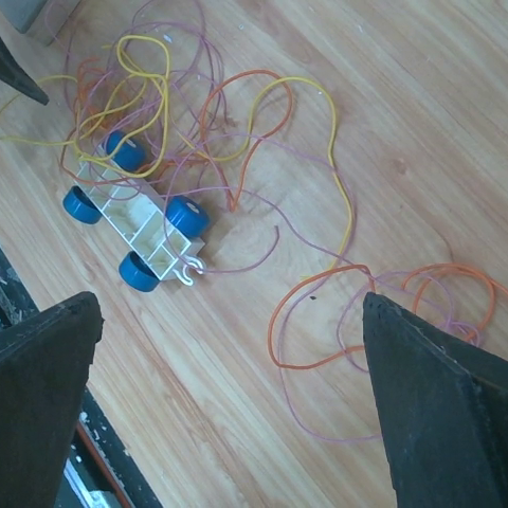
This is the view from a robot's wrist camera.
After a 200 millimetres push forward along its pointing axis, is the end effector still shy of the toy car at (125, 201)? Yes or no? no
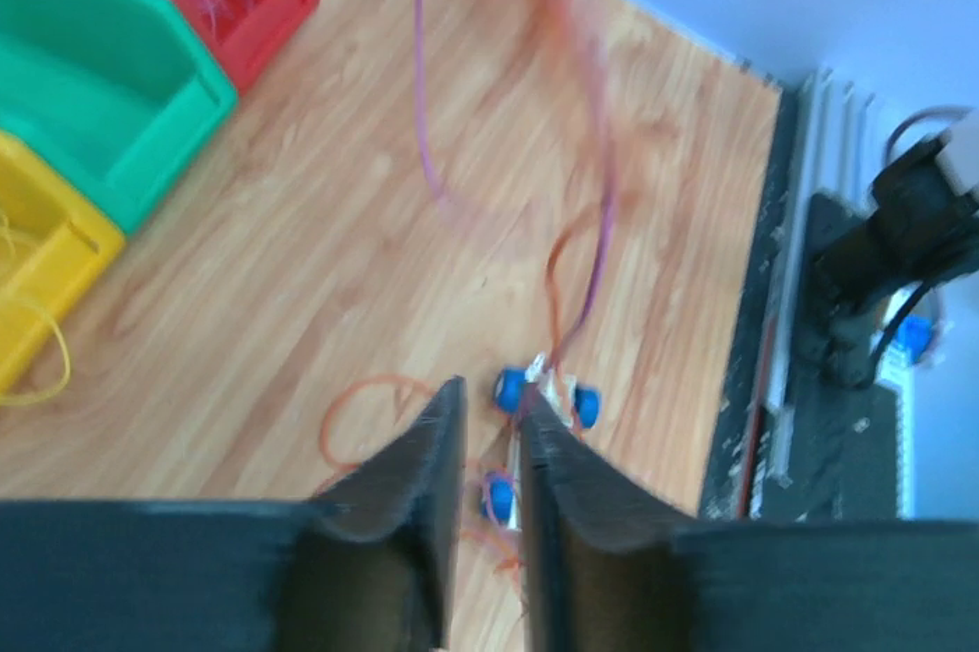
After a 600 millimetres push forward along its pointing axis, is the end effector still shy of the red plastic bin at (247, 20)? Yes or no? no
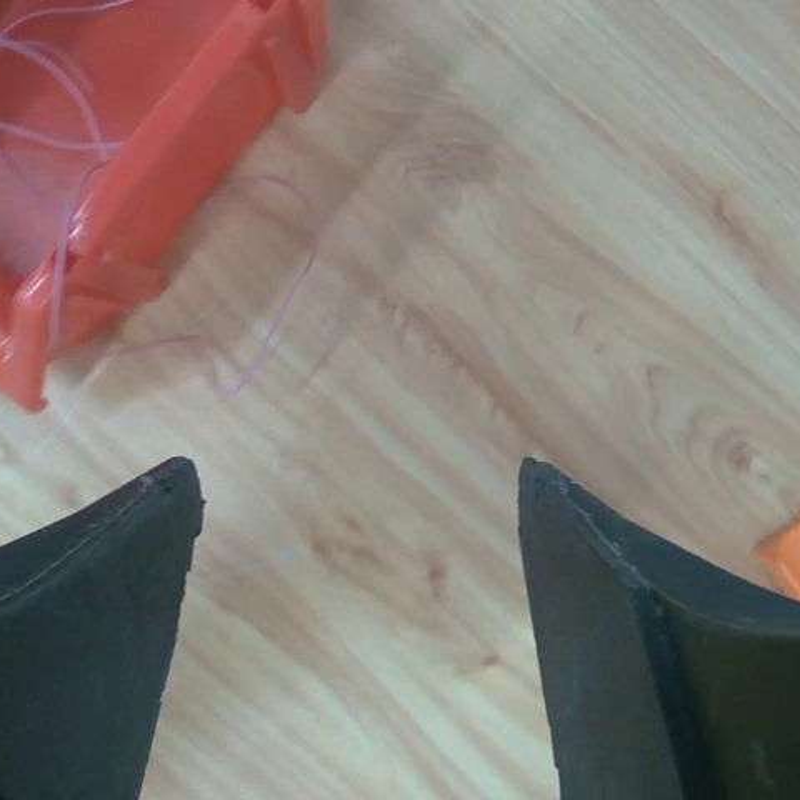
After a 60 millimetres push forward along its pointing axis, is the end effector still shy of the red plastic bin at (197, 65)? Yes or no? yes
